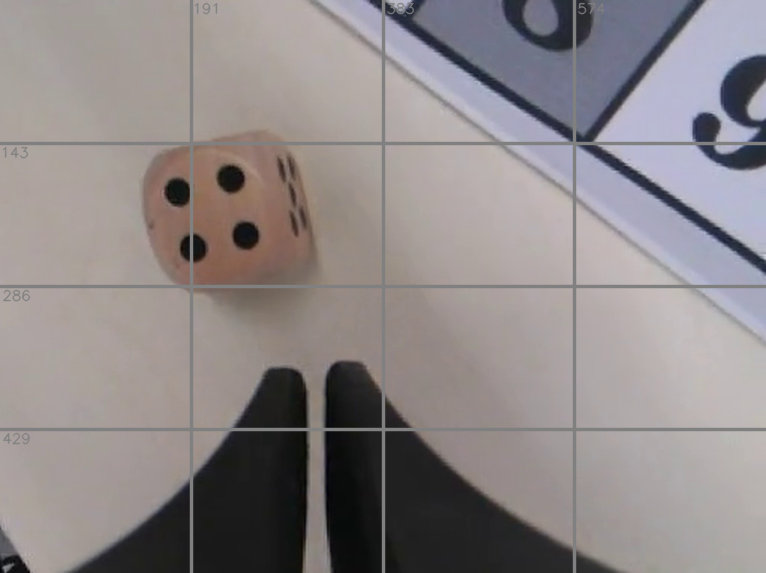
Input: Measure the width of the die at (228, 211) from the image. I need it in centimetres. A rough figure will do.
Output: 4 centimeters
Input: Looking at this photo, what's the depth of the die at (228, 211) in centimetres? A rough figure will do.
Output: 15 centimeters
